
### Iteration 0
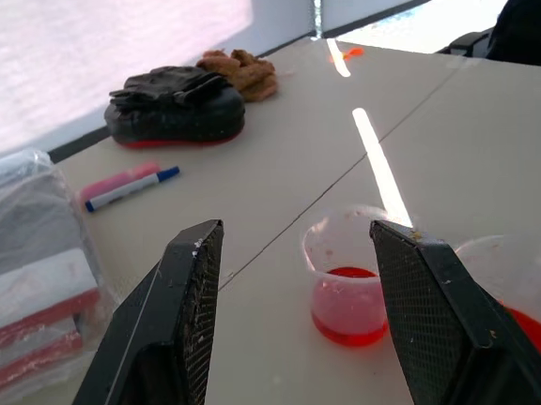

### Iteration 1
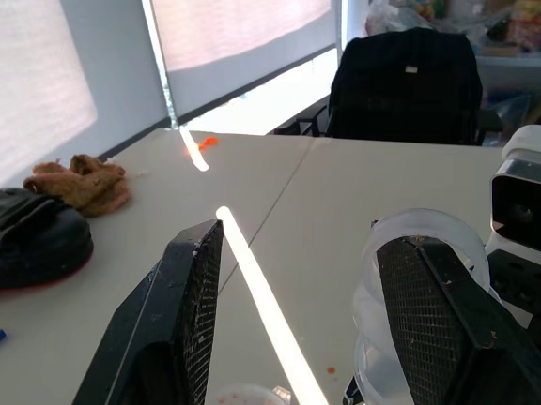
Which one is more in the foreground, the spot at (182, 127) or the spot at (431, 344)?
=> The spot at (431, 344).
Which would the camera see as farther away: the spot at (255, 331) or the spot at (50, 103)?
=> The spot at (50, 103).
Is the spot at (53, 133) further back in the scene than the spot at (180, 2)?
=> No.
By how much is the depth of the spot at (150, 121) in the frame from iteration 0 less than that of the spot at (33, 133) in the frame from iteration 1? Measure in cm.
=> 23.4 cm.
